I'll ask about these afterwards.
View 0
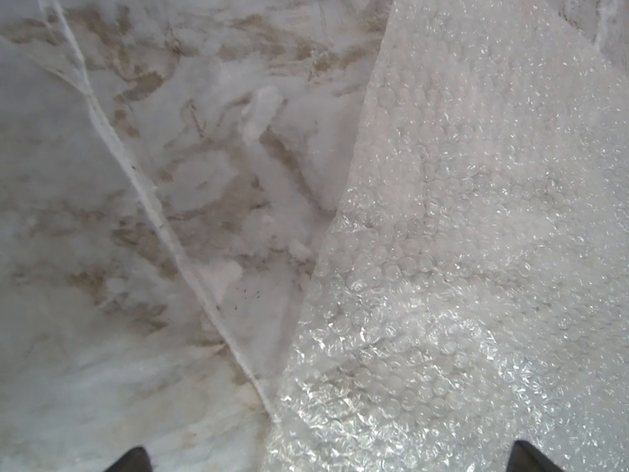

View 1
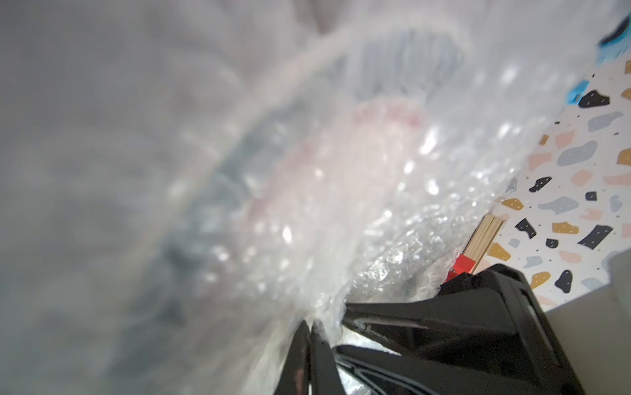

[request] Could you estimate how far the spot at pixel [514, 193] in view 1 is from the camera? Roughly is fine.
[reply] approx. 0.53 metres
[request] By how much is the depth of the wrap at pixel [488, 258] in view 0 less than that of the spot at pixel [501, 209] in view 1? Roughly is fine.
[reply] 0.35 metres
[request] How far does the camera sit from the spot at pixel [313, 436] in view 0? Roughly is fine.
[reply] approx. 0.16 metres
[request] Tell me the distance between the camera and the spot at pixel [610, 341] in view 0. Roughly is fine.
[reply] approx. 0.23 metres
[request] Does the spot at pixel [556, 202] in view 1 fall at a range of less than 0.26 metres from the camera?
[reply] no
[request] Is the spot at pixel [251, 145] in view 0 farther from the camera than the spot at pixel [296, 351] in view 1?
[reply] yes
